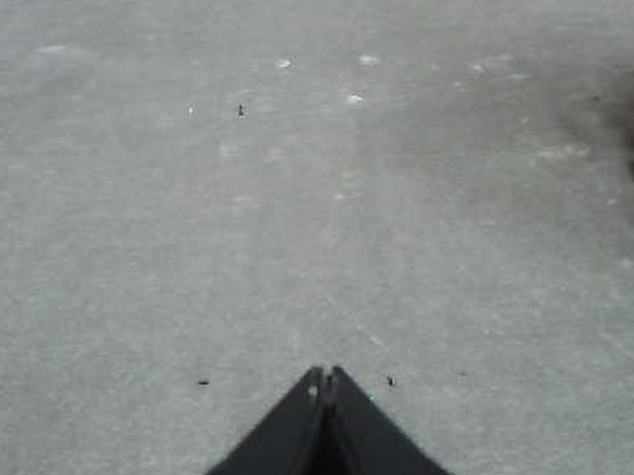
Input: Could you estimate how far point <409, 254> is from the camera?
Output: 35 cm.
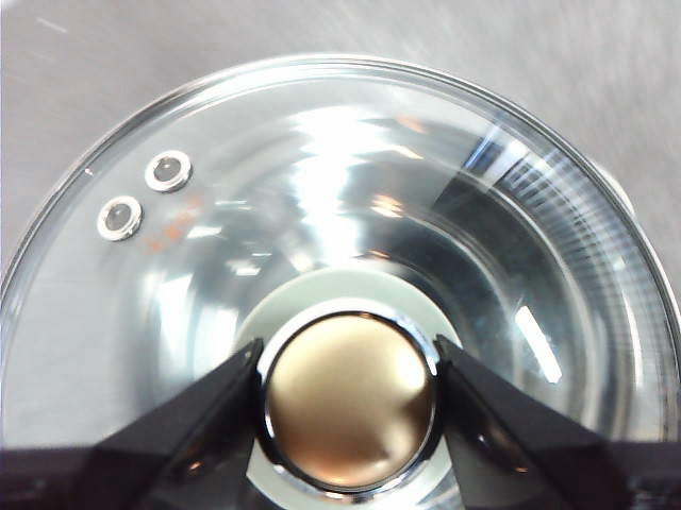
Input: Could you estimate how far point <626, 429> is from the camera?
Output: 15 cm.
